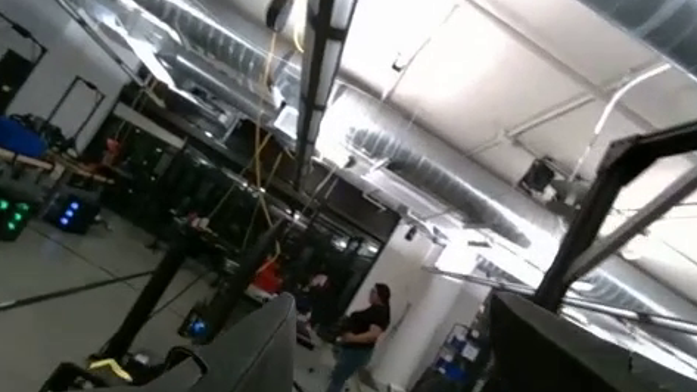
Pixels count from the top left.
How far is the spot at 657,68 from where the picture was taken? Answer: 2536 millimeters.
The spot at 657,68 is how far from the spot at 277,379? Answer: 3033 millimeters.
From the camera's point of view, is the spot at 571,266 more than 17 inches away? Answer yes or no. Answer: Yes.
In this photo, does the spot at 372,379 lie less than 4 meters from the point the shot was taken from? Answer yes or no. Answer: No.
